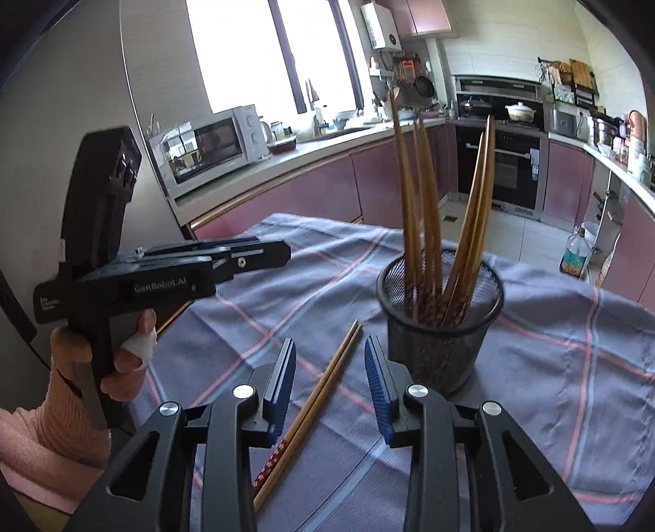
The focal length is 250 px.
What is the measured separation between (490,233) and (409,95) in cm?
156.2

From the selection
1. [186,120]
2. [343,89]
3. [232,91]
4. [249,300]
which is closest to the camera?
[249,300]

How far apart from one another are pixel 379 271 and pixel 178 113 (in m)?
1.210

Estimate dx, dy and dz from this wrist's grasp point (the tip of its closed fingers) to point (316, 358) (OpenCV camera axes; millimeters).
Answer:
(-14, 39, 117)

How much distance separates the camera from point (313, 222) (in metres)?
0.471

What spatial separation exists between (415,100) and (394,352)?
8.715 feet

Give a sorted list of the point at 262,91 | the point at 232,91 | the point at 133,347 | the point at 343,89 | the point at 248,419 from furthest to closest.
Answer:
the point at 343,89, the point at 262,91, the point at 232,91, the point at 133,347, the point at 248,419

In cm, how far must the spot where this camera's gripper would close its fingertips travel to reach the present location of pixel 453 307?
10.1

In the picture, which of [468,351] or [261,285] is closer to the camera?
[468,351]

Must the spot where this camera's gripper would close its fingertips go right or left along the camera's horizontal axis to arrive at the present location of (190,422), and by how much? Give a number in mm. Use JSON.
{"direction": "left", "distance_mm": 47}

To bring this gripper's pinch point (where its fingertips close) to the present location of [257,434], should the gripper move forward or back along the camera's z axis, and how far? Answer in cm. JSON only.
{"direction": "back", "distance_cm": 6.5}

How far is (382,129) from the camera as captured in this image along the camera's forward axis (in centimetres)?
112.5

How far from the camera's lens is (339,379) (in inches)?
8.72

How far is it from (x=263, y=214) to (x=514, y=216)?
80.58 inches

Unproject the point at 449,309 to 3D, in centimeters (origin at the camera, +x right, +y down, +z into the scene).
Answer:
(9.0, 1.9, 17.2)

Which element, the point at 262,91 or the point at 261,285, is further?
the point at 262,91

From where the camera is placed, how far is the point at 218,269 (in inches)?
5.19

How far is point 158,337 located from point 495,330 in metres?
0.447

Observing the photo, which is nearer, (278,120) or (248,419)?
(248,419)

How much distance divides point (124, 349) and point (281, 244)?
0.133 m

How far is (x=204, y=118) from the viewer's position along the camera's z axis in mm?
663

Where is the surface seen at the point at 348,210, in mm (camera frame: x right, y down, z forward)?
(85, -323, 1073)

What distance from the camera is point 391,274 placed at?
0.182m

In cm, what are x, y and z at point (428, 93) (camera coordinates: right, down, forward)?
(100.8, -192.6, 185.9)

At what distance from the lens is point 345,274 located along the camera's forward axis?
1.117 feet

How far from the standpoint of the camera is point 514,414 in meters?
0.146

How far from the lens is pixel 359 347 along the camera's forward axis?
0.245m
